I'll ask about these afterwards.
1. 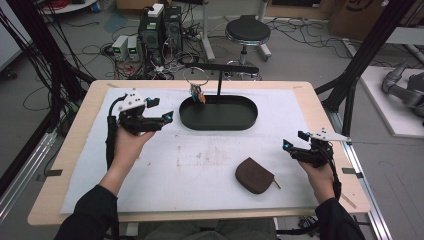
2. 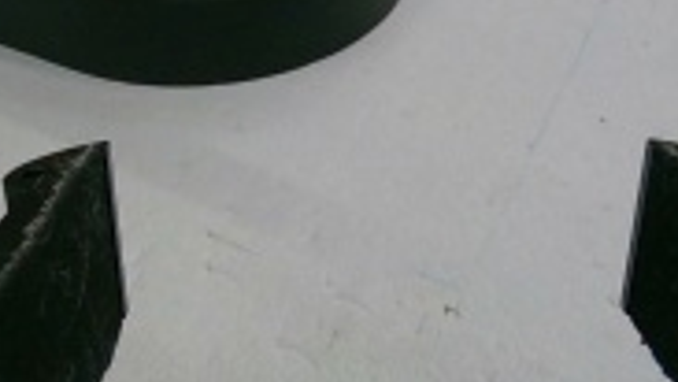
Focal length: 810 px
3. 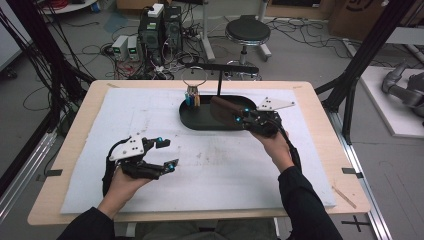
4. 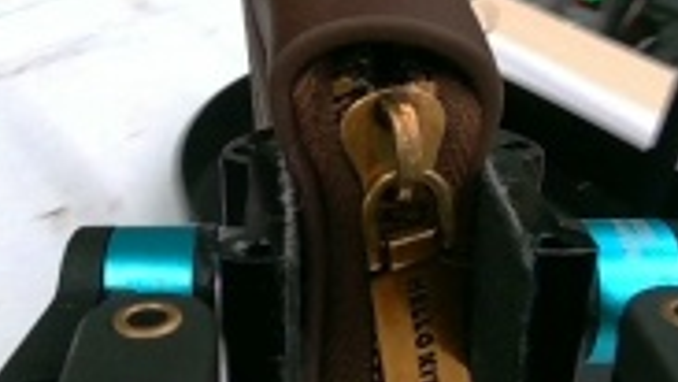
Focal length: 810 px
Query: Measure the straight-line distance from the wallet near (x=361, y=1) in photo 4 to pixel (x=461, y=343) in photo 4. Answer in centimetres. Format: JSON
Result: {"answer_cm": 4.4}
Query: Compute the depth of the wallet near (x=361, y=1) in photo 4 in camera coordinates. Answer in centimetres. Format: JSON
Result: {"answer_cm": 9.7}
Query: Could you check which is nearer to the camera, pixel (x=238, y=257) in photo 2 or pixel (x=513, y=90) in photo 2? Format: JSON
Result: {"answer": "pixel (x=238, y=257) in photo 2"}
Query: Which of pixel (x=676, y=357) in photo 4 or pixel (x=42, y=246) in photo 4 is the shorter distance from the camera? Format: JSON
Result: {"answer": "pixel (x=676, y=357) in photo 4"}
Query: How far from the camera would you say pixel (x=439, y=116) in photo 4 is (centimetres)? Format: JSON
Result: {"answer_cm": 9.8}
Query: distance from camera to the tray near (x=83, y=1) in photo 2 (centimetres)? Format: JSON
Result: {"answer_cm": 23.6}
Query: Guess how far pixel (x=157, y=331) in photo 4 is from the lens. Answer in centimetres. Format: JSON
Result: {"answer_cm": 7.2}
